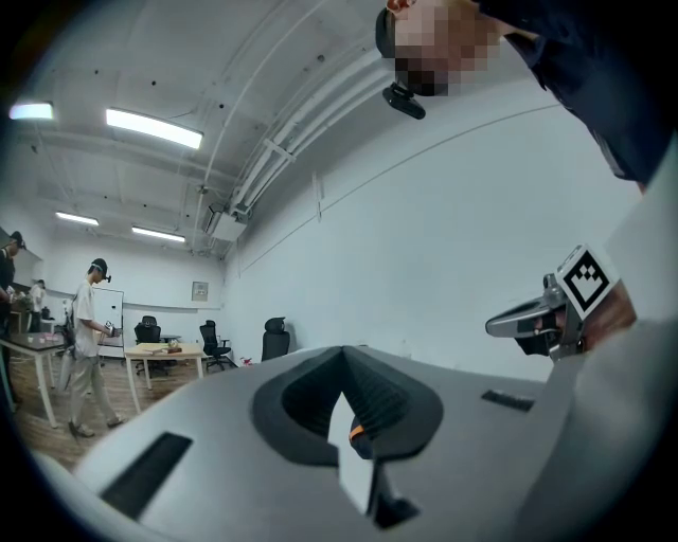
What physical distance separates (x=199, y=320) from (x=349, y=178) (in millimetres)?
5132

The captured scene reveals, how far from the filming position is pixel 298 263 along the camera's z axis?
170.8cm

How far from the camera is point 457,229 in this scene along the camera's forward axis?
30.02 inches

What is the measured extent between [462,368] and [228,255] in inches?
210.94

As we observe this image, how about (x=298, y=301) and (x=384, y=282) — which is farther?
(x=298, y=301)

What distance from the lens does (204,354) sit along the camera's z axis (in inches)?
121.01

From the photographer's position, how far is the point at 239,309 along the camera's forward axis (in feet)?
9.691

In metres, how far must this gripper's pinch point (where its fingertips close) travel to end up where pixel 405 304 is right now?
0.912

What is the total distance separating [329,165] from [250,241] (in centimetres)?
219.4

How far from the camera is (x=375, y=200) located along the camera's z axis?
1149 mm

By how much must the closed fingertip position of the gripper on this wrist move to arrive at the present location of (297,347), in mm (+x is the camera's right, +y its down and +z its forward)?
(-448, 782, 1442)

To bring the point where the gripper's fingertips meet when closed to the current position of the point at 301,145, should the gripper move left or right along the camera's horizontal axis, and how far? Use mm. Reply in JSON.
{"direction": "left", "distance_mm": 383}

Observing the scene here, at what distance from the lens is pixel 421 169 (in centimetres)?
92.5

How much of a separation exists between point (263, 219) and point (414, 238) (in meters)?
2.557

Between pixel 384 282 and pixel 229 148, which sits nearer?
pixel 384 282

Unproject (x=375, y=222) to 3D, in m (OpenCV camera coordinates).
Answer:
(0.269, -0.338, 1.130)

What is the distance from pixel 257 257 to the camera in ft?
8.285

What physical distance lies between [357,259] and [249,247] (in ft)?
8.524

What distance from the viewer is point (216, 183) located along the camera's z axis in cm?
220.2

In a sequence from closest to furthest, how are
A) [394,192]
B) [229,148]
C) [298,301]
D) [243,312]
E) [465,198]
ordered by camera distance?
[465,198] < [394,192] < [298,301] < [229,148] < [243,312]

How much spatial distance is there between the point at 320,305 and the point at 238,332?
8.851 ft

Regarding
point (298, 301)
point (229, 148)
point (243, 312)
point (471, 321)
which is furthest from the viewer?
point (243, 312)

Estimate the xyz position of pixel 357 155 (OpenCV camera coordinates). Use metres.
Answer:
(0.180, -1.104, 1.346)

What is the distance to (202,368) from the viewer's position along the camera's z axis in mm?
2629

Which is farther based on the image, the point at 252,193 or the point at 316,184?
the point at 252,193

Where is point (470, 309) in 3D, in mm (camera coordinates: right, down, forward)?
(681, 212, 671)

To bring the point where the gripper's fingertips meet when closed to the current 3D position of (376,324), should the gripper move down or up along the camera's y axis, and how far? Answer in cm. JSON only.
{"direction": "down", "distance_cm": 32.1}
